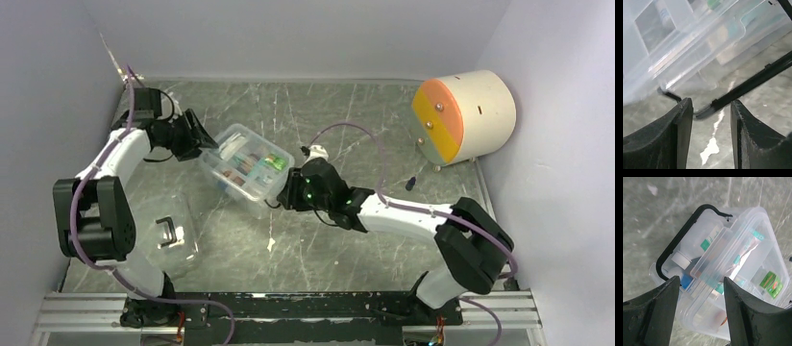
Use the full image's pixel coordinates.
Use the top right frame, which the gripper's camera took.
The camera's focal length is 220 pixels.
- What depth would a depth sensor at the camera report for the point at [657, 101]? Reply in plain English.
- Relative to the camera, the point at [657, 101] sits at a depth of 30.7 centimetres.
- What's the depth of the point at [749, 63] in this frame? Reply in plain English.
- The range from the camera to the point at [749, 63] is 23.0 centimetres.
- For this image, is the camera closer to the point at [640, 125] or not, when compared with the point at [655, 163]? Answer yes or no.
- No.
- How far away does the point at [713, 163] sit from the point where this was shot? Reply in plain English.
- The camera's distance to the point at [713, 163] comes out to 25.9 centimetres.
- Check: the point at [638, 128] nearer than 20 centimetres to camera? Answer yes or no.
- No.
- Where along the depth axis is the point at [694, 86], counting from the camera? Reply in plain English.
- The point at [694, 86] lies at roughly 26.9 centimetres from the camera.
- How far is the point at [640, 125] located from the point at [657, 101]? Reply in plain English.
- As the crow flies, the point at [640, 125] to the point at [657, 101] is 5.1 centimetres.
